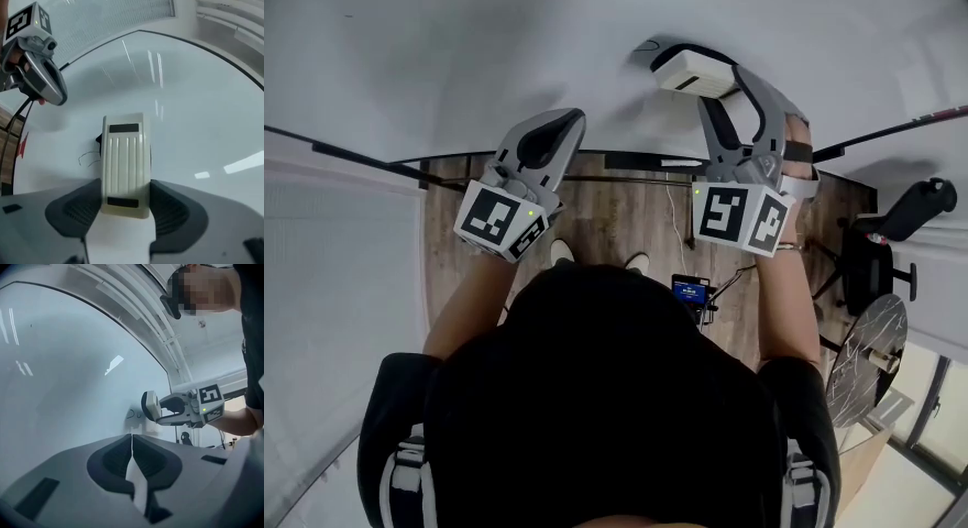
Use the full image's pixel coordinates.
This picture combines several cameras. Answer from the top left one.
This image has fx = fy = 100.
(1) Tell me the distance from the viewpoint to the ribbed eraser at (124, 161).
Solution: Depth: 3.5 in.
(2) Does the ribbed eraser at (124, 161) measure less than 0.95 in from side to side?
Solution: No.
